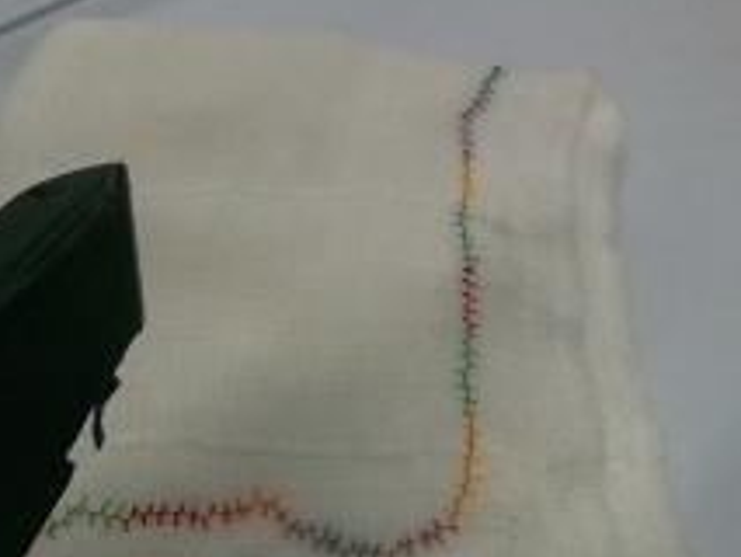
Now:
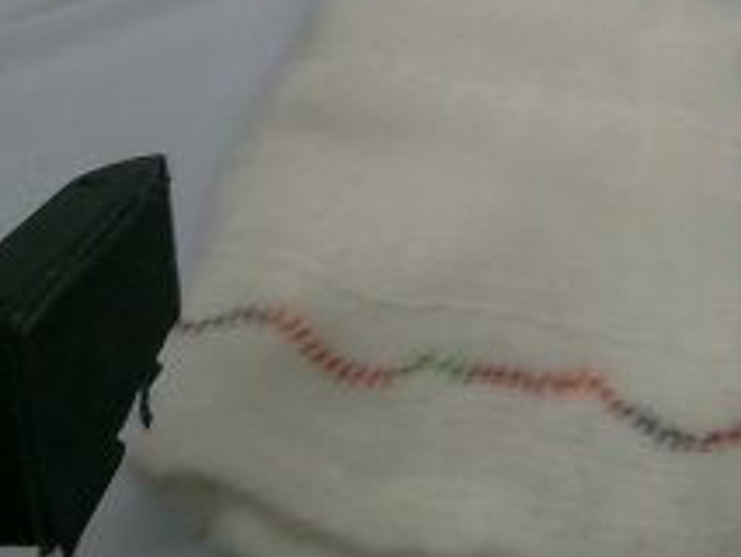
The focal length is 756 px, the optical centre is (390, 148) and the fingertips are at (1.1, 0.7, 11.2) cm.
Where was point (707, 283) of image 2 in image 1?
[402, 369]
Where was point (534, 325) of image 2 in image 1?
[202, 450]
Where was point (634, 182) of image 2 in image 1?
[329, 268]
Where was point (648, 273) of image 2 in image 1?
[337, 368]
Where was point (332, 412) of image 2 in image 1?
out of view
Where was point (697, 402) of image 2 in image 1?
[386, 507]
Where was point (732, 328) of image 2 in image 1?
[429, 416]
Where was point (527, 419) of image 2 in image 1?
out of view
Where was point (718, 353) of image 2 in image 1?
[411, 447]
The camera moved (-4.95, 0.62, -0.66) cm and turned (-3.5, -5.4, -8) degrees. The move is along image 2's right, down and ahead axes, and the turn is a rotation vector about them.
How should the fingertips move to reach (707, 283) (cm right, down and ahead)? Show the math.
In image 1: (402, 369)
Lens distortion: small
With the camera's turn undone = (402, 369) rotated by (3.5, 5.4, 8) degrees = (445, 325)
Disparity in x = 445 - 707 = -262 px
Pixels from centre = 445 - 390 = 55 px
Depth = (focal length * move right - pixels from centre * move ahead) / disparity = (756 * (-4.95) - 55 * (-0.66)) / (-262) = (-3742.2 - (-36.3)) / (-262) = -3705.9 / (-262) = 14.1 cm
Right of the camera = (x - centre x) * depth / focal length = (707 - 390) * 14.1 / 756 = 5.9 cm
Down from the camera = (y - centre y) * depth / focal length = (283 - 148) * 14.1 / 756 = 2.5 cm
Offset = (right, down, depth) - fingertips = (5.9, 2.5, 14.1) - (1.1, 0.7, 11.2) = (4.8, 1.8, 2.9) cm
Between the fingers? no
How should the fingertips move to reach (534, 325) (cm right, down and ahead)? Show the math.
In image 1: (202, 450)
Lens distortion: small
With the camera's turn undone = (202, 450) rotated by (3.5, 5.4, 8) degrees = (244, 369)
Disparity in x = 244 - 534 = -290 px
Pixels from centre = 244 - 390 = -146 px
Depth = (focal length * move right - pixels from centre * move ahead) / disparity = (756 * (-4.95) - (-146) * (-0.66)) / (-290) = (-3742.2 - 96.36) / (-290) = -3838.56 / (-290) = 13.2 cm
Right of the camera = (x - centre x) * depth / focal length = (534 - 390) * 13.2 / 756 = 2.5 cm
Down from the camera = (y - centre y) * depth / focal length = (325 - 148) * 13.2 / 756 = 3.1 cm
Offset = (right, down, depth) - fingertips = (2.5, 3.1, 13.2) - (1.1, 0.7, 11.2) = (1.4, 2.4, 2.0) cm
Between the fingers? no
